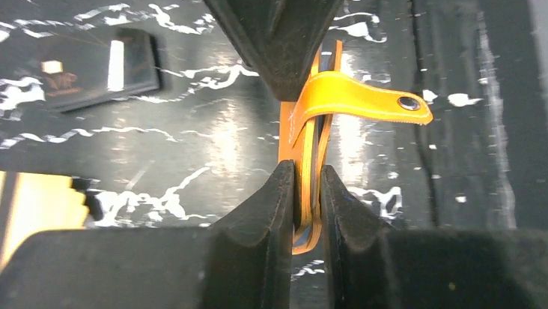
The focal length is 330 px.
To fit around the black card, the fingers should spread 58 millimetres.
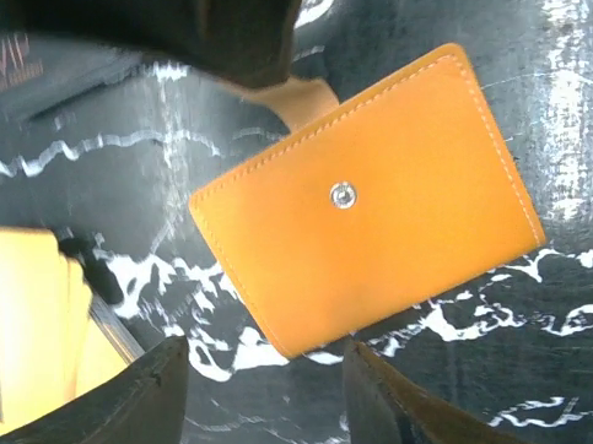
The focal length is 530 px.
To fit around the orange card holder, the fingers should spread 102 millimetres.
